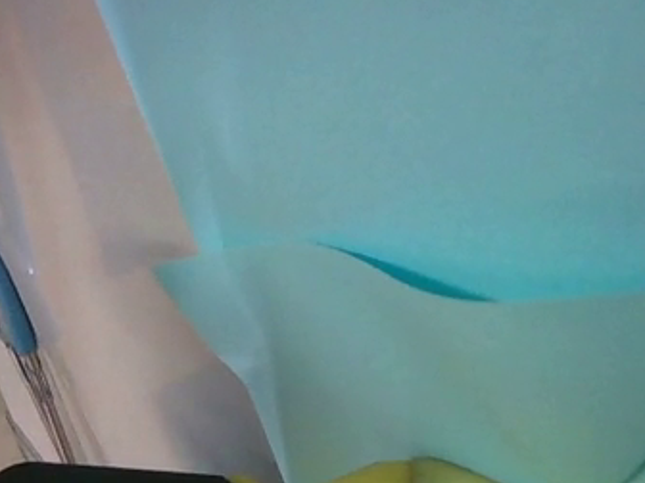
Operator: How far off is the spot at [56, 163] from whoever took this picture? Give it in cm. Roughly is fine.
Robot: 20
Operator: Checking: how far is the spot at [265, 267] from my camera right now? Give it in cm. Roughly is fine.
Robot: 11
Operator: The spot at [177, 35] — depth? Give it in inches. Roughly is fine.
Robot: 4
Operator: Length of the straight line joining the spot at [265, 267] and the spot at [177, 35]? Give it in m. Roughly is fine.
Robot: 0.03
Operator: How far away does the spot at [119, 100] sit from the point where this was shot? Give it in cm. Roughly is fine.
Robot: 14
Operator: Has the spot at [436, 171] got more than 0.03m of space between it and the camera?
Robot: Yes
